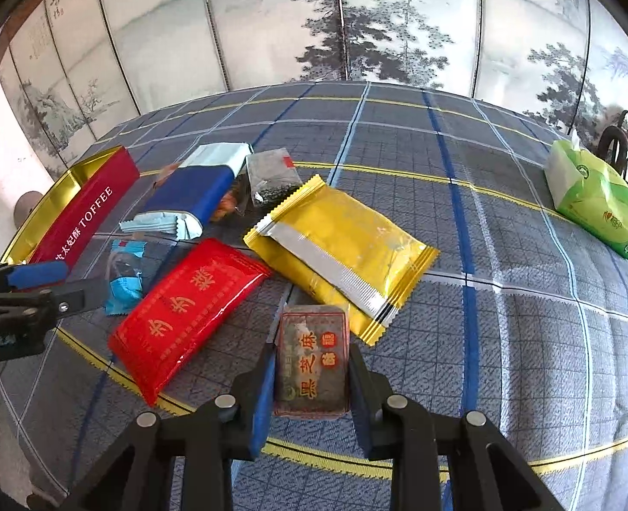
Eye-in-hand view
Query: Give me the depth of the dark sesame snack at 312,362.
Result: 101 mm
Query: Depth to the spot at pixel 144,145, please.
Result: 366 mm
Query: Checking: how far is the spot at pixel 157,477 from my camera right now?
Result: 40 mm
Query: What's the distance from my viewpoint to the spot at pixel 160,301?
Result: 139 mm
Query: The spot at pixel 123,347 — depth?
Result: 121 mm
Query: Tell me how far it is between the dark sesame snack at 312,362 and the spot at pixel 123,347.
Result: 115 mm
